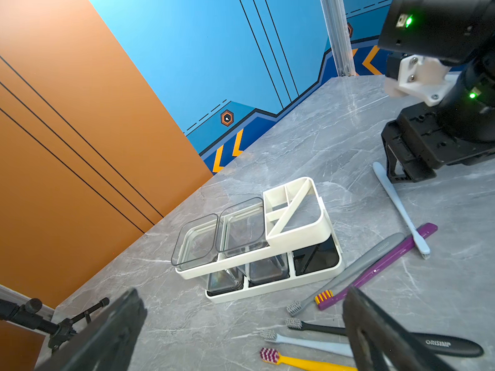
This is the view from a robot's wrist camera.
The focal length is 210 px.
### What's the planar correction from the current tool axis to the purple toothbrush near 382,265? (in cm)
right by 17.8 centimetres / down by 12.6 centimetres

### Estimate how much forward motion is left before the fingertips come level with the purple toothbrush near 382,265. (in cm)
about 13.2 centimetres

